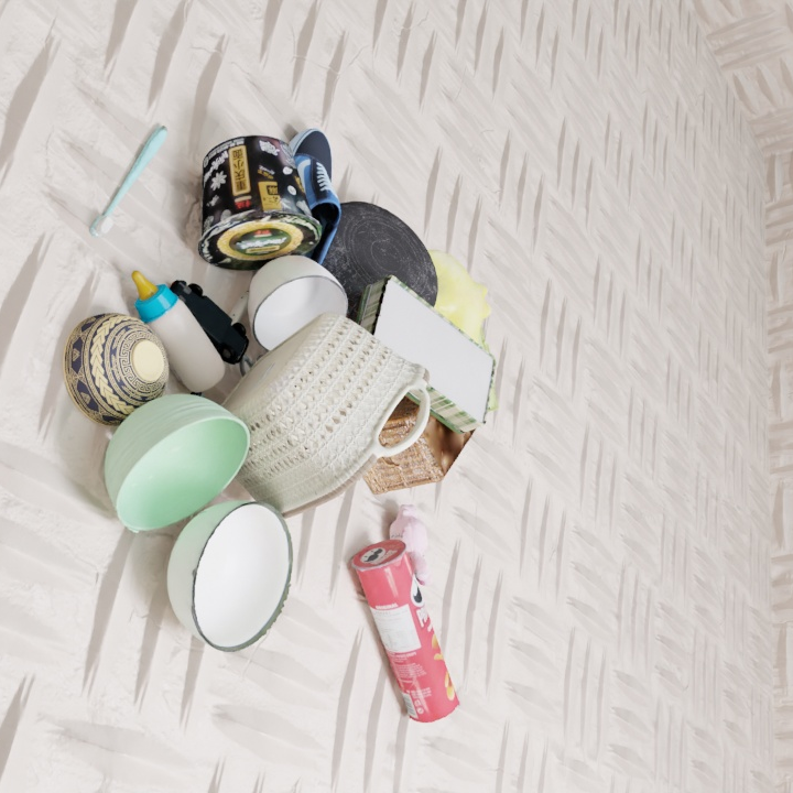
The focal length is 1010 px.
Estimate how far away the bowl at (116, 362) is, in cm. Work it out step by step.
Edges: (115, 312), (115, 426)
True span across the line of sight ~ 11.1 cm
Apparent span = 426 - 312 = 114 px
Distance = focal length * true span / apparent span = 1010 * 11.1 / 114 = 98.3 cm
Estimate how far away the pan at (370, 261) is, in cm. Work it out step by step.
Edges: (356, 201), (356, 321)
True span across the line of sight ~ 15.1 cm
Apparent span = 321 - 201 = 120 px
Distance = focal length * true span / apparent span = 1010 * 15.1 / 120 = 127.1 cm
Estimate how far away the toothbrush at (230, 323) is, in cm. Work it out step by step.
Edges: (190, 285), (244, 373)
True span across the line of sight ~ 11.6 cm
Apparent span = sqrt((244 - 190)**2 + (373 - 285)**2) = 103 px
Distance = focal length * true span / apparent span = 1010 * 11.6 / 103 = 113.7 cm
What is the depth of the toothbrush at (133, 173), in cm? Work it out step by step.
Edges: (164, 125), (94, 235)
True span across the line of sight ~ 13.8 cm
Apparent span = sqrt((164 - 94)**2 + (235 - 125)**2) = 130 px
Distance = focal length * true span / apparent span = 1010 * 13.8 / 130 = 107.2 cm
